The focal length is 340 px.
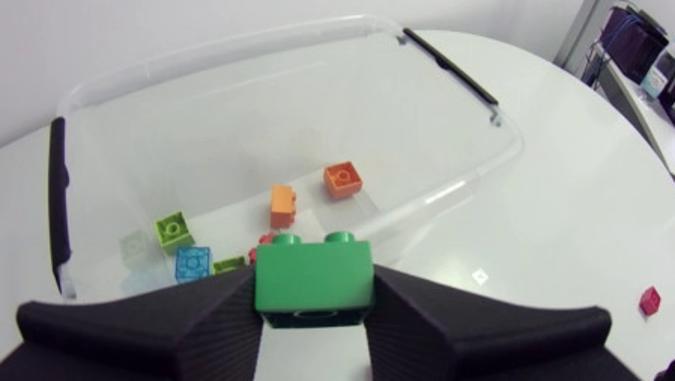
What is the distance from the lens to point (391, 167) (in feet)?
1.108

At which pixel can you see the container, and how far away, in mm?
(57, 192), 129 mm

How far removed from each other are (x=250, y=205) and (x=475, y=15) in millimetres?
766

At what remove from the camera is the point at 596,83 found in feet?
3.517

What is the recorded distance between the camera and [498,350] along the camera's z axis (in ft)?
0.136

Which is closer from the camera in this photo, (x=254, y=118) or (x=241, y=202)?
(x=254, y=118)

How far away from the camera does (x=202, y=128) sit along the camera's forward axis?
0.869ft

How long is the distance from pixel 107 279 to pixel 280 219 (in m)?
0.191

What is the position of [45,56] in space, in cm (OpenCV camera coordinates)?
(-39.7, -18.2, 31.2)

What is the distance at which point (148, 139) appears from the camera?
0.240 meters

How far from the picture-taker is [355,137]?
36.8cm

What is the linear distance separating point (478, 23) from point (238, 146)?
0.790 metres

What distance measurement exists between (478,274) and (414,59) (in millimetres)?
233

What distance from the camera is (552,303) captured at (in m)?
0.331

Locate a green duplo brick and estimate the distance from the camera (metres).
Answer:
(314, 273), 0.091 metres

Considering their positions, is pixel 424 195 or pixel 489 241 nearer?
pixel 424 195

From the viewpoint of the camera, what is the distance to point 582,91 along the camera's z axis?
67.2cm

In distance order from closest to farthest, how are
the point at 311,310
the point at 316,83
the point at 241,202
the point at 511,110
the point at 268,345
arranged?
the point at 311,310 → the point at 268,345 → the point at 316,83 → the point at 241,202 → the point at 511,110

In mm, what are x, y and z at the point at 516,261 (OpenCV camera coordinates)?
(213, 84, 359)
